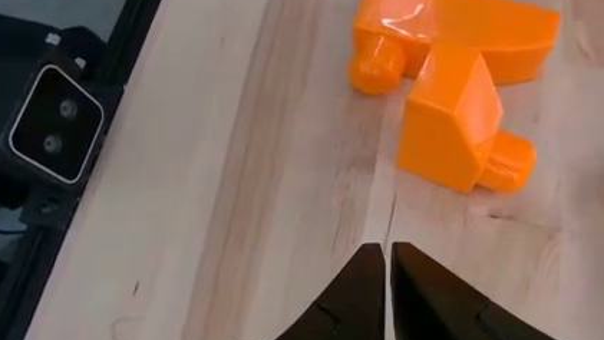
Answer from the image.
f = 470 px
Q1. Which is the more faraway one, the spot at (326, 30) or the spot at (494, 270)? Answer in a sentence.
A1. From the camera's viewpoint, the farther of the spot at (326, 30) and the spot at (494, 270) is the spot at (326, 30).

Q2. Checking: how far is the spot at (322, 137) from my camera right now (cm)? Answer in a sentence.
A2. The depth at the spot at (322, 137) is 23.8 centimeters.

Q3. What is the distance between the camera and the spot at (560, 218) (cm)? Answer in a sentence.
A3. From the lens, the spot at (560, 218) is about 20.5 centimeters away.

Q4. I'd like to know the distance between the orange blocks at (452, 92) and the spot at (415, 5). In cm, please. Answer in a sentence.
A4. From the orange blocks at (452, 92) to the spot at (415, 5) it is 7.4 centimeters.

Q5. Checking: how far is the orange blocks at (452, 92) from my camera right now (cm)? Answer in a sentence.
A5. The photo places the orange blocks at (452, 92) at a depth of 16.9 centimeters.

